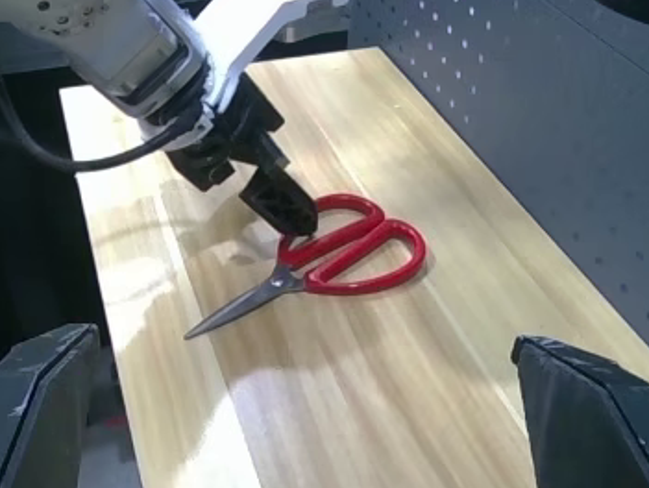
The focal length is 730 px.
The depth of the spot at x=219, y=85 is 0.38 meters.
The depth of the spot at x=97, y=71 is 0.34 meters.
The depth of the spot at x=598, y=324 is 0.43 meters.
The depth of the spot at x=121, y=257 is 0.45 meters.
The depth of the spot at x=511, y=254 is 0.48 meters.
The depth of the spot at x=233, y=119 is 0.39 meters.
